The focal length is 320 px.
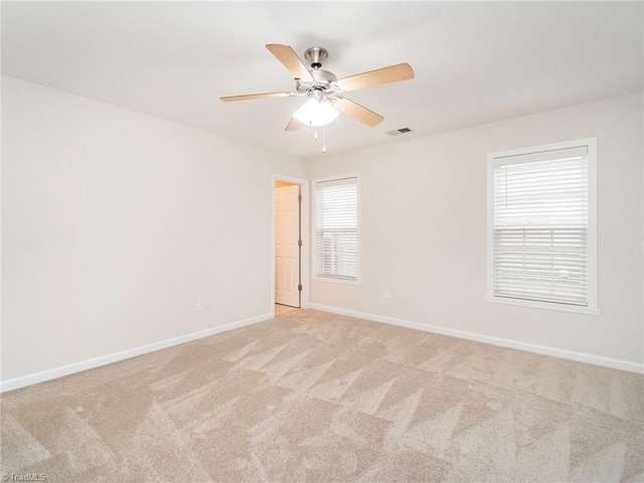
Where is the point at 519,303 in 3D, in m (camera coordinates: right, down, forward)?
(2.13, 0.67, 3.48)

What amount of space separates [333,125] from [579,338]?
132 inches

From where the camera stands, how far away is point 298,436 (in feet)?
6.49

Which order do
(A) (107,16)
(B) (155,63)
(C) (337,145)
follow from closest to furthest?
1. (A) (107,16)
2. (B) (155,63)
3. (C) (337,145)

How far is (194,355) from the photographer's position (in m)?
3.31

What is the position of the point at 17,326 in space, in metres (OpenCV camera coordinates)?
(-2.46, 0.69, 2.61)

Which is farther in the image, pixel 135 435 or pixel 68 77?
pixel 68 77

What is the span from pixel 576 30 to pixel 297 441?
3033mm

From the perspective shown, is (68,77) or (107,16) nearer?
(107,16)

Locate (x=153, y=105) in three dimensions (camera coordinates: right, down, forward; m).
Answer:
(-1.63, -1.32, 3.11)

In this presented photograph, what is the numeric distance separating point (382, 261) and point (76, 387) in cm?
356

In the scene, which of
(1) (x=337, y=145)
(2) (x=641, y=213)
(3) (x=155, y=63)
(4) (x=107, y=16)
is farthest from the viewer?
(1) (x=337, y=145)

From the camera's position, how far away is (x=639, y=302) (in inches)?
114

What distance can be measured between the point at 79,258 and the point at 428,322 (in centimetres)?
387

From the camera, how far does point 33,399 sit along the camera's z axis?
94.9 inches

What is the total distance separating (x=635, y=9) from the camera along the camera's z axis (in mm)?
1802

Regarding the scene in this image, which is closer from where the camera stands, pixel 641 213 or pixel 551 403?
pixel 551 403

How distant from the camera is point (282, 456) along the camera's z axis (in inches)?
71.0

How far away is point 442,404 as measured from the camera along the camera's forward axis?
2359mm

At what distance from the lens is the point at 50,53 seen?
2.25m

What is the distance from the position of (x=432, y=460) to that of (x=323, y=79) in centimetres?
233

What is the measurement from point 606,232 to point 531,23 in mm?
2149

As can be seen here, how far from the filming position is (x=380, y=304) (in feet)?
15.0
